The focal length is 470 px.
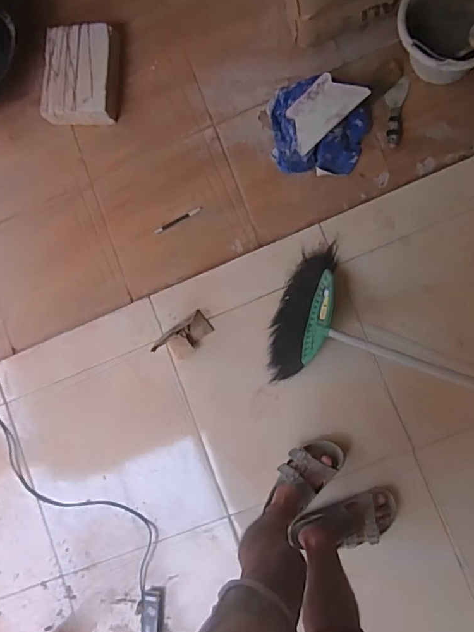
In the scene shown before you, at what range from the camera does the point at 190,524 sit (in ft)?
3.92

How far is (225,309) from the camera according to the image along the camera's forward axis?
1224 mm

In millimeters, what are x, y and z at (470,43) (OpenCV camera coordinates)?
(524, -610, 1037)

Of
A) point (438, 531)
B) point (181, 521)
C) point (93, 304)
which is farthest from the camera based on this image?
point (93, 304)

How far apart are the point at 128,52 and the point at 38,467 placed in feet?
3.76

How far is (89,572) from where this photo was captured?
4.097 ft

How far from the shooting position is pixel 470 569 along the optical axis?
1.06 meters

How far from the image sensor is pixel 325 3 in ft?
3.51

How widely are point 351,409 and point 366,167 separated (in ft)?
2.02

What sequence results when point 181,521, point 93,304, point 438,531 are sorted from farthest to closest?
1. point 93,304
2. point 181,521
3. point 438,531

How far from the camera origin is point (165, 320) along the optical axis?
1263 mm

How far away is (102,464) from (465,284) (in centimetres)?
104.0

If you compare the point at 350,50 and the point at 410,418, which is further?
the point at 350,50

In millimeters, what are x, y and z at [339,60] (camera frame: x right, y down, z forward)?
(271, -672, 1246)

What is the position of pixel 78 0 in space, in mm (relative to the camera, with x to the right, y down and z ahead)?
(-419, -839, 1310)

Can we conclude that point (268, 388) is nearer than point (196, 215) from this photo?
Yes

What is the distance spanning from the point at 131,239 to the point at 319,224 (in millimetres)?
516

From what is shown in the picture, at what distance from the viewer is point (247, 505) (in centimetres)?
117.0

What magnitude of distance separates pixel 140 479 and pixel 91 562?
0.25 meters

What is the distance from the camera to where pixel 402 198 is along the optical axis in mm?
1158

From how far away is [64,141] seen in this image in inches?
53.69

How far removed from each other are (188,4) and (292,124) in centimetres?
44.7
